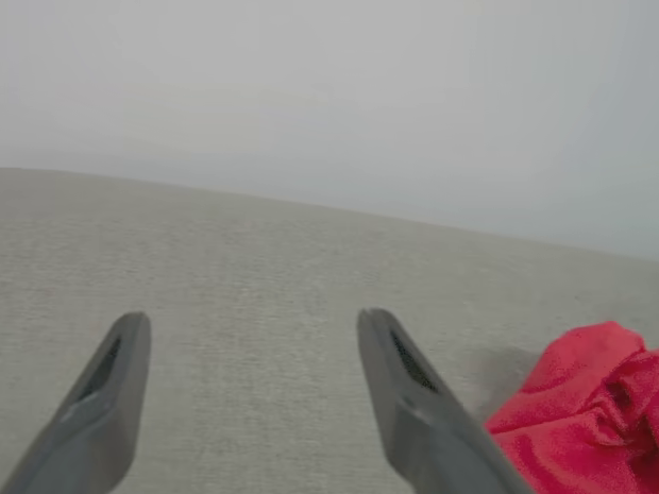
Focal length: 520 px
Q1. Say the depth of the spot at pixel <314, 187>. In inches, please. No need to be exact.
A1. 25

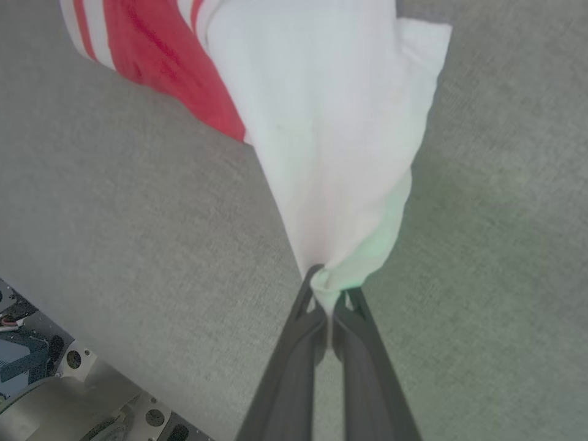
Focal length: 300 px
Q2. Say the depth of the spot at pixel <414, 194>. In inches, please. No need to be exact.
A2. 5

